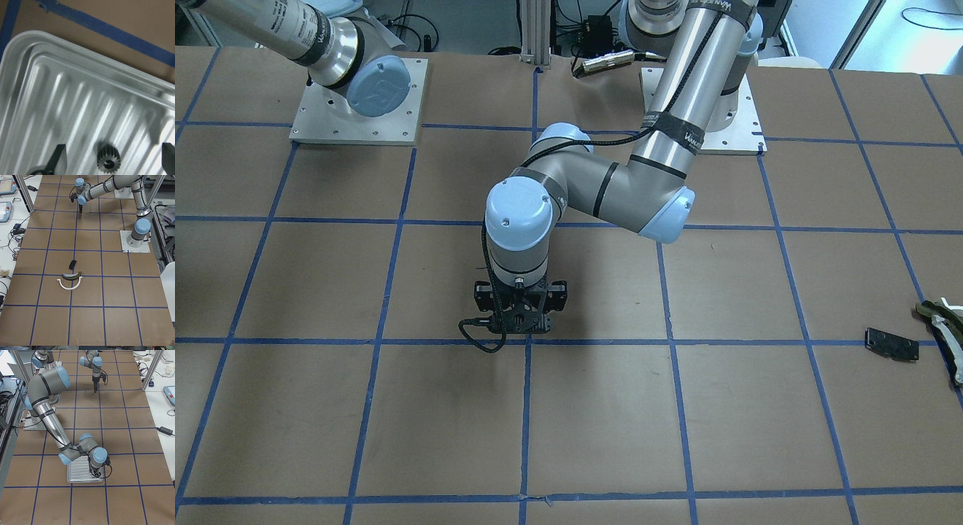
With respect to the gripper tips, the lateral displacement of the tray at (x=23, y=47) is 7.5 centimetres left.
